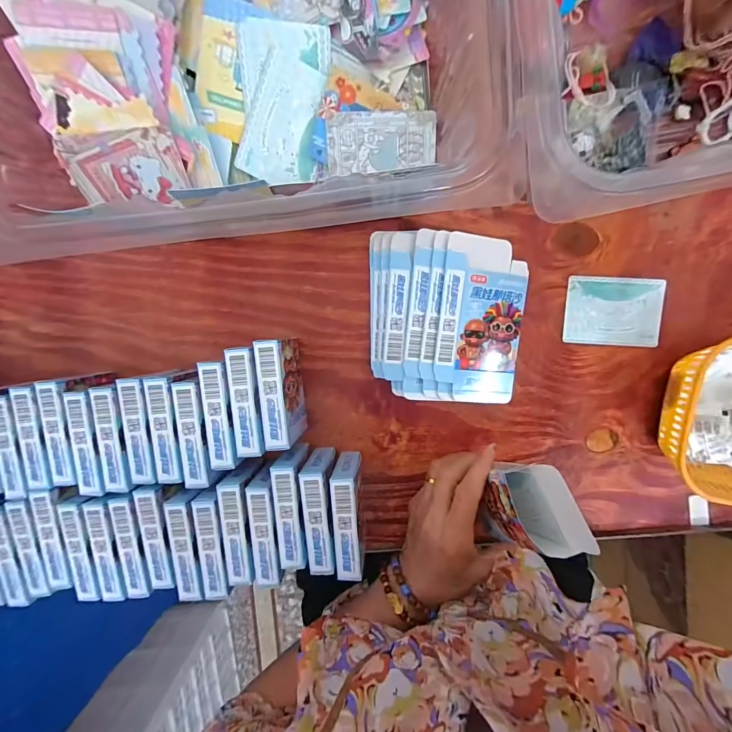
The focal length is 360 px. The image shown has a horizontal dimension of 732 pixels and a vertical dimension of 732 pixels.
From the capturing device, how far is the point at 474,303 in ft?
1.07

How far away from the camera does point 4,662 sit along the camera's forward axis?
59.3cm

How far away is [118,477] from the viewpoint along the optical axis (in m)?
0.32

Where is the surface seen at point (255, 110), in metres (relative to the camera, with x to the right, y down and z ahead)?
(-0.083, -0.193, 0.275)

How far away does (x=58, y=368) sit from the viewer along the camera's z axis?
38.8 cm

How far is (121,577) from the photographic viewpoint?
32.4 cm

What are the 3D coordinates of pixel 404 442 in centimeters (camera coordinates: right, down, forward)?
(3.9, 7.7, 36.5)

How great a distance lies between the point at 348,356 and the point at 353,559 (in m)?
0.18

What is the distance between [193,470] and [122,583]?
12.8 cm

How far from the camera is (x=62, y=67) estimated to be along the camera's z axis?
238 millimetres

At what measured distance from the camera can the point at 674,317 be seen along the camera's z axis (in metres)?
0.34

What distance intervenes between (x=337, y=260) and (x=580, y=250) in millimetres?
225

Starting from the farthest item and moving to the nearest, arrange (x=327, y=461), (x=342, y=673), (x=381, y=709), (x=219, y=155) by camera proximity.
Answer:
(x=327, y=461) → (x=219, y=155) → (x=342, y=673) → (x=381, y=709)

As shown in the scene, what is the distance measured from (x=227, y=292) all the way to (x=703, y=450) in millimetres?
470

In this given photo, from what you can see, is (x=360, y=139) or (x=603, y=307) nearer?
(x=360, y=139)

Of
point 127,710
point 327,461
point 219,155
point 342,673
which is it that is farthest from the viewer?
point 127,710

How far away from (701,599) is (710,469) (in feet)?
0.53

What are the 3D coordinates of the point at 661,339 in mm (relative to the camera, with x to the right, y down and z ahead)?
(277, -25, 340)

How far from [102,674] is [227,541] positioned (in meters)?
0.86

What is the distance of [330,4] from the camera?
26.6 centimetres

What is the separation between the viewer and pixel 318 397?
14.59 inches

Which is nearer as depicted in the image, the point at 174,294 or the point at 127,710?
the point at 174,294

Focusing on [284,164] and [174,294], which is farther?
[174,294]
